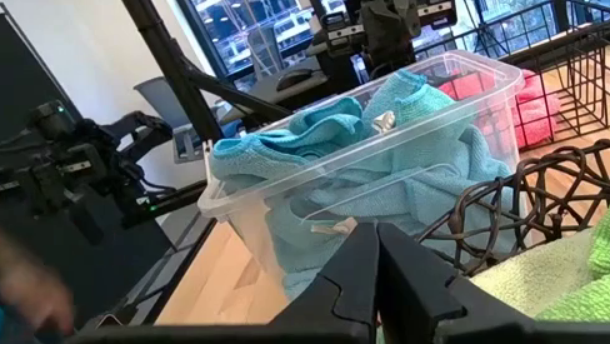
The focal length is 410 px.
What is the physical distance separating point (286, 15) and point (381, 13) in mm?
3294

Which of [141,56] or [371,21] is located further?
[141,56]

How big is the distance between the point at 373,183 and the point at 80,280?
255.3 cm

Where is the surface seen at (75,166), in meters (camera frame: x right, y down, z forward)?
(-0.396, -0.009, 0.737)

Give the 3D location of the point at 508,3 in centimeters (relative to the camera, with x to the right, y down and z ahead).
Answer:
(167.8, -139.7, 317.7)

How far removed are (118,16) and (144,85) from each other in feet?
2.248

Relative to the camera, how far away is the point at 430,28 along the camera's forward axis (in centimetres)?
54.9

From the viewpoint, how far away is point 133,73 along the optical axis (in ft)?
12.113

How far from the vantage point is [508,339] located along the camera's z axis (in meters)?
0.037

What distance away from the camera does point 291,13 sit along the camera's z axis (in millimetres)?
3544

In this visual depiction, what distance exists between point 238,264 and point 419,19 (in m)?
0.407

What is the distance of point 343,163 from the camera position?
10.56 inches

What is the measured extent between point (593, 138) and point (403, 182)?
0.278m

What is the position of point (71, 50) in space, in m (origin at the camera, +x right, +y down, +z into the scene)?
(-1.757, -0.920, 3.205)

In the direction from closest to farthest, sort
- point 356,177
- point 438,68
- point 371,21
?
point 356,177
point 438,68
point 371,21

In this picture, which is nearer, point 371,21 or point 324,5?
point 371,21

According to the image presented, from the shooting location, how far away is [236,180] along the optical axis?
0.904 feet

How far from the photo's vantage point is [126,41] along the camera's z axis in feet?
12.136

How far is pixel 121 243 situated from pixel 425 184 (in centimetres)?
275.4

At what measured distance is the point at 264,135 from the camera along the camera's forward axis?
0.277 meters

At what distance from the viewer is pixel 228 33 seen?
3.749 meters

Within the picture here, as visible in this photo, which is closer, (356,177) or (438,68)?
(356,177)

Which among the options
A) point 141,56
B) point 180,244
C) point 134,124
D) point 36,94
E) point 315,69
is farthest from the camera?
point 141,56
